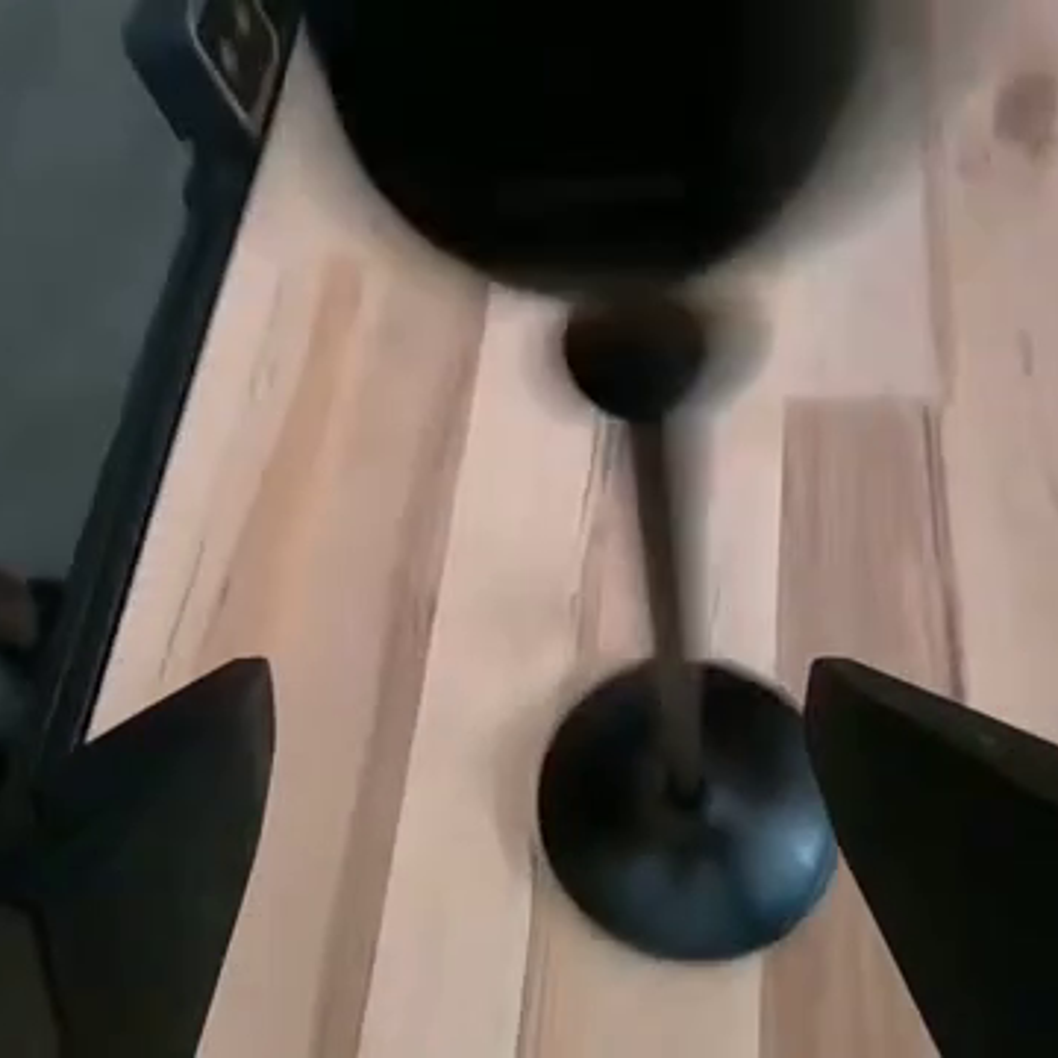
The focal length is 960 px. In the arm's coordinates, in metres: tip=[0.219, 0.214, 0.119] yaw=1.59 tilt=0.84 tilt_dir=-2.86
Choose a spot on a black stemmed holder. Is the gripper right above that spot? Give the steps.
Black stemmed holder: at (689, 839)
Going straight down, the gripper lands at: (675, 839)
Error right in the image ≈ 0.003 m
Error up in the image ≈ 0.000 m
Image right, in the arm's axes = (cos(yaw), sin(yaw)) = (cos(1.59), sin(1.59)) = (-0.019, 1.000)
Image up, in the arm's axes = (-sin(yaw), cos(yaw)) = (-1.000, -0.019)
Move = error right × image right + error up × image up = 0.003 × (-0.019, 1.000) + 0.000 × (-1.000, -0.019) = (0.000, 0.003) m
Goal = tip + move = (0.219, 0.214) + (0.000, 0.003) = (0.219, 0.217) m
Length of the move = √(0.000² + 0.003²) = 0.003 m
Lined up (within 0.02 m)? 0.003 < 0.02, so yes
